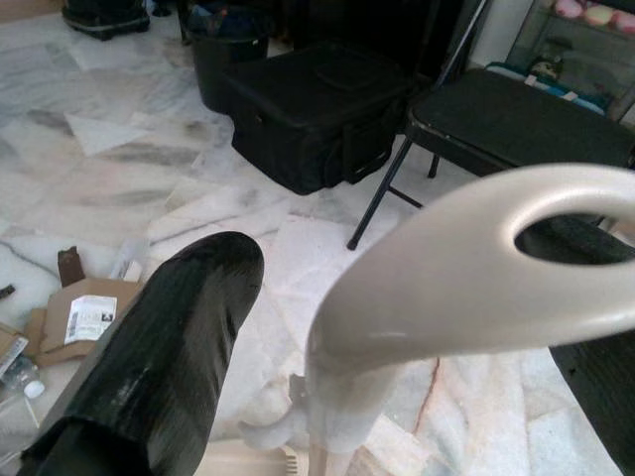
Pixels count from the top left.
[INFO] camera range gap the surface at (327, 171) over the surface at (417, 457): 34 cm
[INFO] the surface at (163, 211) depth value: 103 cm
[INFO] the surface at (104, 250) or the surface at (625, 302) farther away: the surface at (104, 250)
[INFO] the surface at (35, 163) camera distance: 110 cm
[INFO] Euclidean distance the surface at (35, 163) to the surface at (417, 457): 119 cm
[INFO] distance the surface at (565, 410) to the surface at (327, 171): 76 cm
